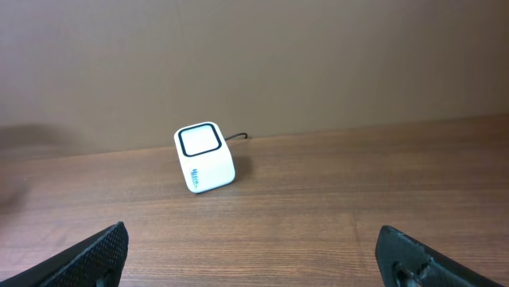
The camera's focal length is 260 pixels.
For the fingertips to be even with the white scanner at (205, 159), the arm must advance 0.33 meters.
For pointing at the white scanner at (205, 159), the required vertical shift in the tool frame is down.
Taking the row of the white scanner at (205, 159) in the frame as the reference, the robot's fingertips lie below it.
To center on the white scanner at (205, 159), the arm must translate left.
